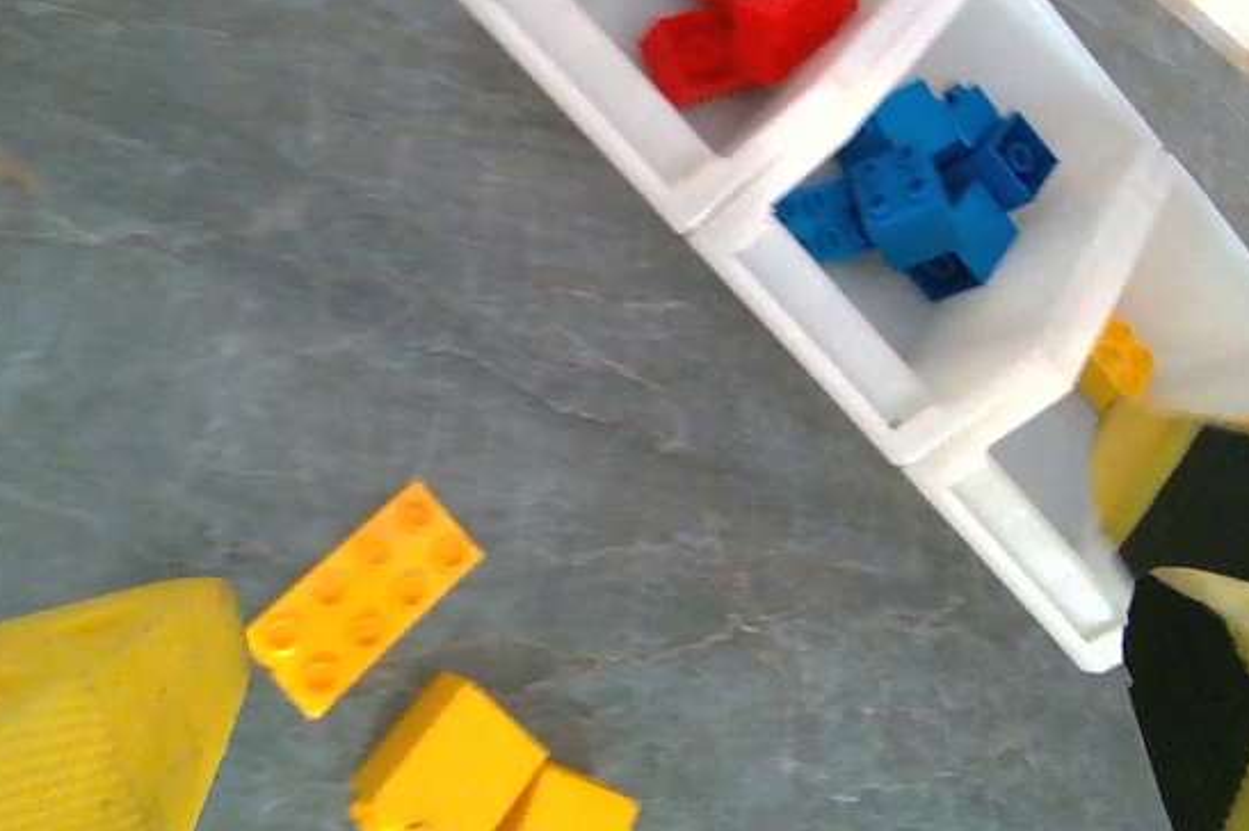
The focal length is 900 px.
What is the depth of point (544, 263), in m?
0.325
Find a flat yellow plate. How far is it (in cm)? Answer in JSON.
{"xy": [361, 594], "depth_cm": 25.9}
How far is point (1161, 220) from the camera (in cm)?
39.8
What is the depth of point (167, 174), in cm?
27.5
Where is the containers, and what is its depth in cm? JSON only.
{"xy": [599, 81], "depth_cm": 31.0}
